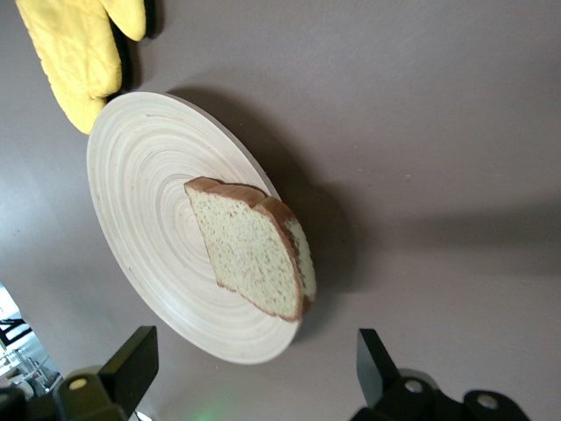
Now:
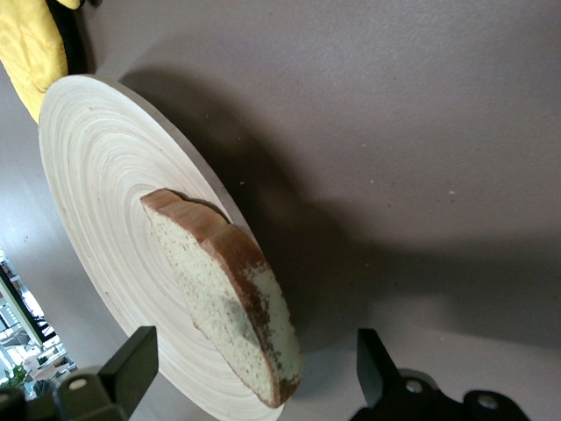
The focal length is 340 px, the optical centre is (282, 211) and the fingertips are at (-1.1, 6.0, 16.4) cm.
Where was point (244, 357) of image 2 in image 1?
[274, 288]
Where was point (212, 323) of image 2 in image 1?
[245, 272]
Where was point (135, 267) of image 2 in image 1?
[158, 245]
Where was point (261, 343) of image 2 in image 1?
[294, 268]
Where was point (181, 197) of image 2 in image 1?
[219, 182]
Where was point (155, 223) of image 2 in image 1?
[197, 202]
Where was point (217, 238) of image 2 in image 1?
[266, 203]
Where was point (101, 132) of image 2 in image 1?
[150, 133]
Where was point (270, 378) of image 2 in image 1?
[297, 294]
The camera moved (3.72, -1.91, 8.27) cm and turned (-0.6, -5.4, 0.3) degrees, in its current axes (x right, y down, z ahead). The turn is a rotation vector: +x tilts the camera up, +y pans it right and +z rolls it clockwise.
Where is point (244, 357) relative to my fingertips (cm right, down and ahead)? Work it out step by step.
Match in image 1: (274, 288)
Lens distortion: small
With the camera's turn undone = (274, 288) rotated by (0.6, 5.4, -0.3) degrees = (306, 284)
Disparity in y = 284 − 357 = -73 px
Pixels from centre = 284 − 211 = 73 px
Depth = (focal length × move down − pixels from centre × move ahead) ÷ disparity = (340 × (-1.91) − 73 × 8.27) ÷ (-73) = (-649.4 − 603.71) ÷ (-73) = -1253.11 ÷ (-73) = 17.2 cm
Right of the camera = (x − centre x) × depth ÷ focal length = (244 − 282) × 17.2 ÷ 340 = -1.9 cm
Down from the camera = (y − centre y) × depth ÷ focal length = (357 − 211) × 17.2 ÷ 340 = 7.4 cm
From the fingertips = (right, down, depth) − fingertips = (-1.9, 7.4, 17.2) − (-1.1, 6.0, 16.4) = (-0.8, 1.4, 0.8) cm
If I closed now, would that point be between the fingertips? maybe
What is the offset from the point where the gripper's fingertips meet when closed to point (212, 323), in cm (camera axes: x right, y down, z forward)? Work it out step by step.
Match in image 1: (245, 272)
Lens distortion: small
With the camera's turn undone = (245, 272) rotated by (0.6, 5.4, -0.3) degrees = (278, 268)
Disparity in x = 278 − 212 = 66 px
Pixels from centre = 278 − 282 = -4 px
Depth = (focal length × move right − pixels from centre × move ahead) ÷ disparity = (340 × 3.72 − (-4) × 8.27) ÷ 66 = (1264.8 − (-33.08)) ÷ 66 = 1297.88 ÷ 66 = 19.7 cm
Right of the camera = (x − centre x) × depth ÷ focal length = (212 − 282) × 19.7 ÷ 340 = -4.1 cm
Down from the camera = (y − centre y) × depth ÷ focal length = (323 − 211) × 19.7 ÷ 340 = 6.5 cm
From the fingertips = (right, down, depth) − fingertips = (-4.1, 6.5, 19.7) − (-1.1, 6.0, 16.4) = (-3.0, 0.5, 3.3) cm
If I closed now, would that point be between the fingertips? no
